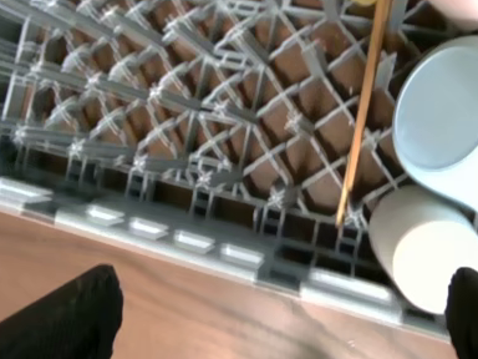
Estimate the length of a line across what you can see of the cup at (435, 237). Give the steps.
Real size ≈ 5.9 cm
Edges: (388, 273), (463, 216)
Size in the image = √((463 - 388)² + (273 - 216)²) = 94 px
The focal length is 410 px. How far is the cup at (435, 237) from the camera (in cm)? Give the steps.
Distance = focal length × real size / size in the image = 410 × 5.9 / 94 = 25.7 cm
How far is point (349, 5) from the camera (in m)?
0.354
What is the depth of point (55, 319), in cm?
7.3
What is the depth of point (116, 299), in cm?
10.1
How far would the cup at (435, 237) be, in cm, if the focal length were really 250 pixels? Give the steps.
Distance = focal length × real size / size in the image = 250 × 5.9 / 94 = 15.7 cm
